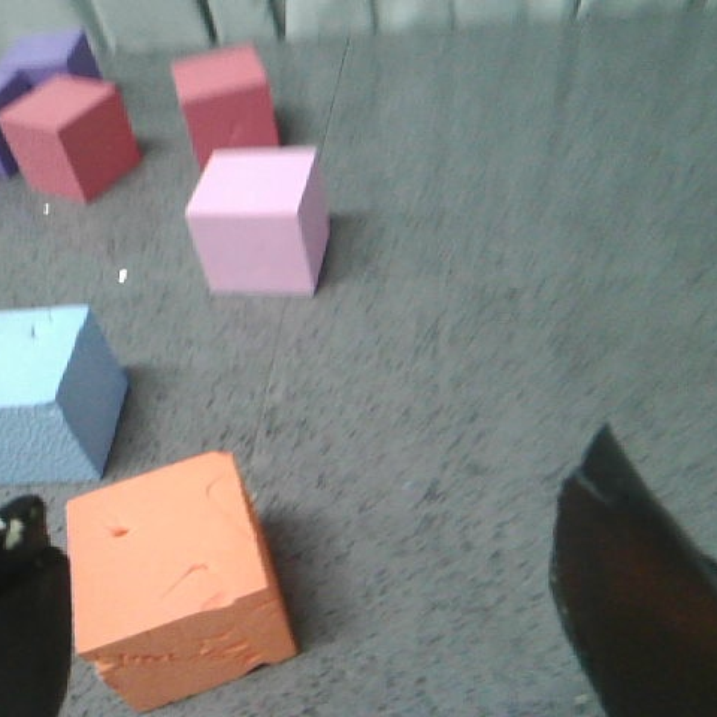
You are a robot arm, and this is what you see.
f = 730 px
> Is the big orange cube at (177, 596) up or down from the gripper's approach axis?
down
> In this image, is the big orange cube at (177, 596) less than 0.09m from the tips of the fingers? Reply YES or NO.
NO
